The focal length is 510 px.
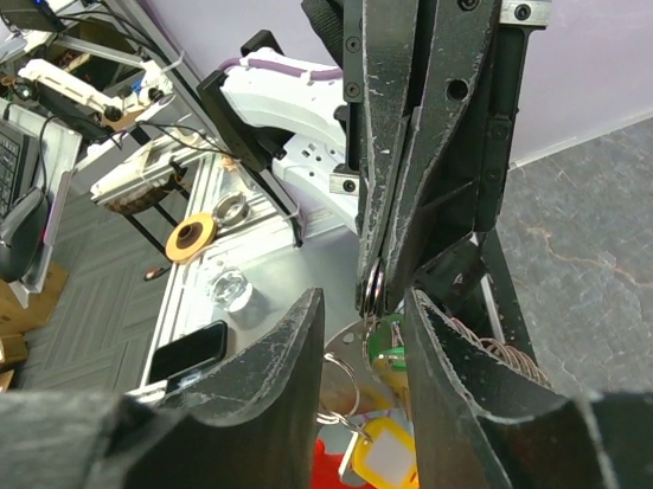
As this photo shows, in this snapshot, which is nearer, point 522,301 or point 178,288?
point 522,301

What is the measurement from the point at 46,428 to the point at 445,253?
7.05 inches

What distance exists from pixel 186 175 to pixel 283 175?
839mm

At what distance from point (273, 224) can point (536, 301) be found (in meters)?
0.523

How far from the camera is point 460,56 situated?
0.175 metres

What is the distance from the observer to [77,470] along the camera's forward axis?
0.033 meters

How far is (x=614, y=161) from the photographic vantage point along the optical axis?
68.6 cm

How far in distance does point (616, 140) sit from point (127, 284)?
2461 millimetres

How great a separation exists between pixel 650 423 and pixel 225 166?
1.201 meters

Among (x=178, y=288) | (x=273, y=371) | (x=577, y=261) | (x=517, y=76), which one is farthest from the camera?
(x=178, y=288)

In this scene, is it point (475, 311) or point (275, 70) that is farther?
point (475, 311)

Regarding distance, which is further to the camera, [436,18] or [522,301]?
[522,301]

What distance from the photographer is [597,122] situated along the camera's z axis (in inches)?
29.69

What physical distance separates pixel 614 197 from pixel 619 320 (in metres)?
0.188

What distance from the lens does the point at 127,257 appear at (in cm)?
285.5

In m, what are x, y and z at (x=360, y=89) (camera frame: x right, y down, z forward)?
(0.014, -0.063, 0.207)

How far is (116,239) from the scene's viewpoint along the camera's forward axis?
119.86 inches

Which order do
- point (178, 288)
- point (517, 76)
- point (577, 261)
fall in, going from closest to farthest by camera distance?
1. point (517, 76)
2. point (577, 261)
3. point (178, 288)

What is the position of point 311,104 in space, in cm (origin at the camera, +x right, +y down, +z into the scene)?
(-1.1, -10.9, 40.0)

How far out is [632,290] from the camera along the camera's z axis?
56.4 centimetres

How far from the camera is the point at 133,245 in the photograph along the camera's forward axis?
2904 mm

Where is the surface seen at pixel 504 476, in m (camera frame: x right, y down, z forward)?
(0.018, 0.023, 0.050)

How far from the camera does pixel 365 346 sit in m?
0.162
